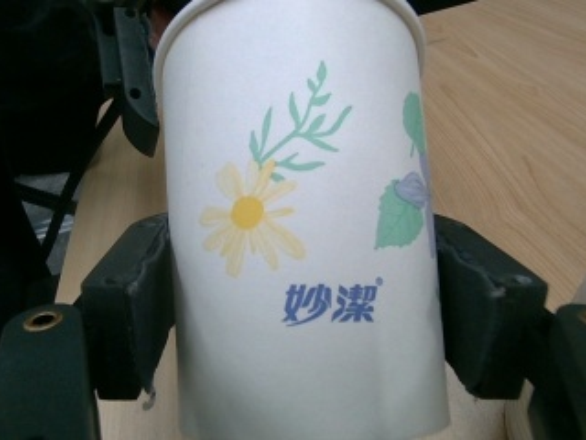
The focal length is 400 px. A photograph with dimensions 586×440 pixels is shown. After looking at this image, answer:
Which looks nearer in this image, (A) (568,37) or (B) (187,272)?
(B) (187,272)

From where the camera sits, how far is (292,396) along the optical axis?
65mm

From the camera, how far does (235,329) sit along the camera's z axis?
0.068m

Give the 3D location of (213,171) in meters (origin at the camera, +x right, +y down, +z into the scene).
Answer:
(-0.015, -0.009, 0.072)

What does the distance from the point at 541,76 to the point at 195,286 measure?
16.06 inches

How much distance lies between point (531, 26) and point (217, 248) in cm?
50.0

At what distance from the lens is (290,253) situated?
67 mm

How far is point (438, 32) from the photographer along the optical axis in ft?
1.515

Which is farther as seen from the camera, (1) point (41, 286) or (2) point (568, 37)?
(2) point (568, 37)

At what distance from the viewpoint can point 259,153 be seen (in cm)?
6.9

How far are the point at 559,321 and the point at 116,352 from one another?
7.0cm

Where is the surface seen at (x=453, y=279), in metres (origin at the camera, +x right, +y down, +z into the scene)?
(0.031, 0.011, 0.079)

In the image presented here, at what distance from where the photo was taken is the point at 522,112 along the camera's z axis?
340 millimetres

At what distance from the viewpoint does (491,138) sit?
322 mm

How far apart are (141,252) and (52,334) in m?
0.021

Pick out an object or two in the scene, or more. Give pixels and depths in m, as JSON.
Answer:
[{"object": "cup", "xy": [299, 228], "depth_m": 0.067}]

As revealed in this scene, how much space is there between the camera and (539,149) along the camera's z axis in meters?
0.306

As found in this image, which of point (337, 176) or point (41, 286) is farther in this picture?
point (41, 286)
